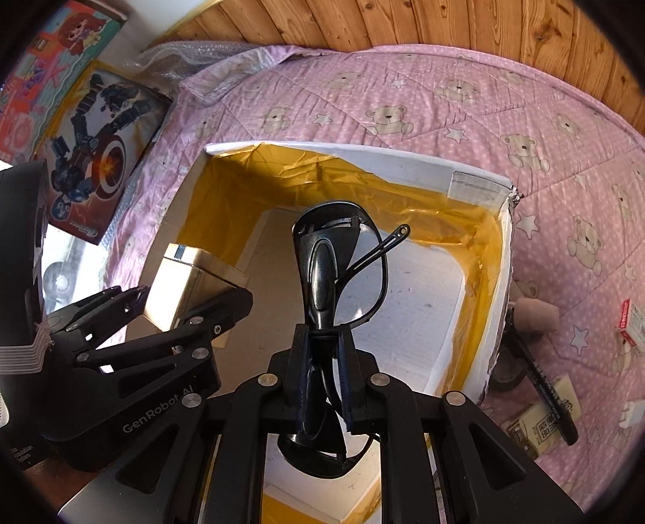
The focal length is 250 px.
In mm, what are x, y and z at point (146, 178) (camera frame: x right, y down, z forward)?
(-380, -194, 425)

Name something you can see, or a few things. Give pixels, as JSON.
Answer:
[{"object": "marker", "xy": [544, 387]}]

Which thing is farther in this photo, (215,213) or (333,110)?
(333,110)

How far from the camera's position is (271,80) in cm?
37.5

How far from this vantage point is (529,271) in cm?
16.8

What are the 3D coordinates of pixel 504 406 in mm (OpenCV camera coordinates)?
(162, 122, 145)

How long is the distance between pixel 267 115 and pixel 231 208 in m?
0.225

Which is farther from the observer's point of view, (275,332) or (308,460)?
(275,332)

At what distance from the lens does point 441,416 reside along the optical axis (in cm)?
6.1

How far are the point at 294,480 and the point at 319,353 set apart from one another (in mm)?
201

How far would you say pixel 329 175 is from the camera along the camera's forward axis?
0.162 metres

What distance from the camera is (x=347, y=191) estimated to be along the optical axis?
17.7 cm

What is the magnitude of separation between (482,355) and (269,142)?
168 mm

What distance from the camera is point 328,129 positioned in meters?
0.294

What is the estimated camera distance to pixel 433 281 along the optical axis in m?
0.197

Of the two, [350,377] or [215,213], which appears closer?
[350,377]

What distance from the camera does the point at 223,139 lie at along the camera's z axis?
1.241 ft

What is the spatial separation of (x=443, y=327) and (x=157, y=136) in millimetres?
704
